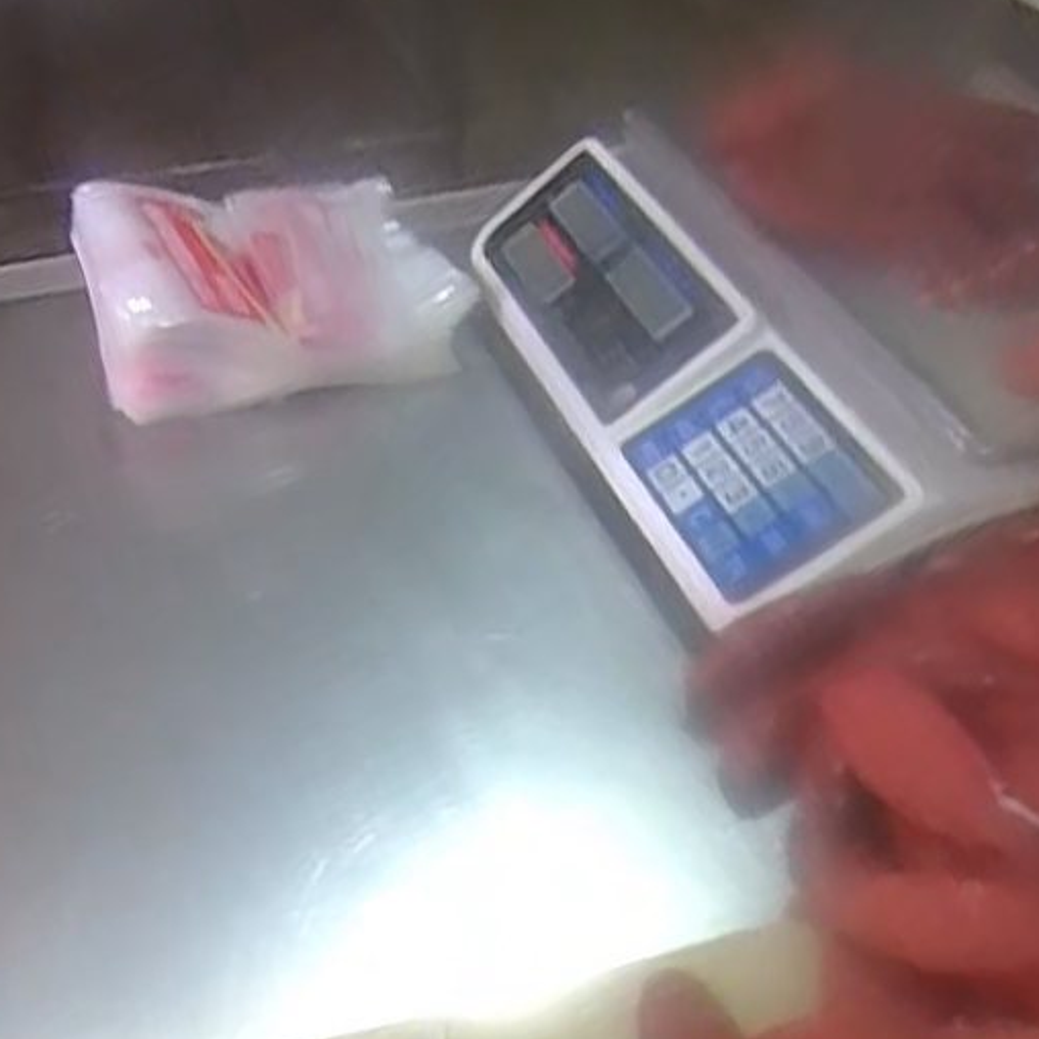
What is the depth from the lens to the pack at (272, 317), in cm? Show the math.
Edge pixels: (97, 345), (473, 283)
Physical size across the view ~ 21.8 cm
Size in the image = sqrt((473 - 97)**2 + (345 - 283)**2) = 381 px
Focal length ~ 1280 px
Distance = focal length * physical size / size in the image = 1280 * 21.8 / 381 = 73.2 cm
